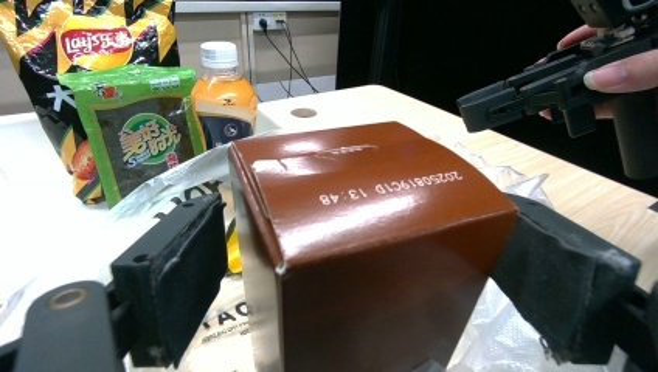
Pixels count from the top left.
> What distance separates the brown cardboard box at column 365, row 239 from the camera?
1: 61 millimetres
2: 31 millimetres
1: 61 millimetres
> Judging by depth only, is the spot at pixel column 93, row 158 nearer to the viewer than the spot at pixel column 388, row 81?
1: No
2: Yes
2: Yes
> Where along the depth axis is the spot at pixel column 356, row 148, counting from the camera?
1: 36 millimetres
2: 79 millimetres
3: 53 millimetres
2: 79 millimetres
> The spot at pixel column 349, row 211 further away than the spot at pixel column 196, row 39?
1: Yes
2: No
2: No
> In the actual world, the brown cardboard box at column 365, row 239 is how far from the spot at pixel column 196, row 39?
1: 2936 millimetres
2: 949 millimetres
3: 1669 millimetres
3: 1669 millimetres
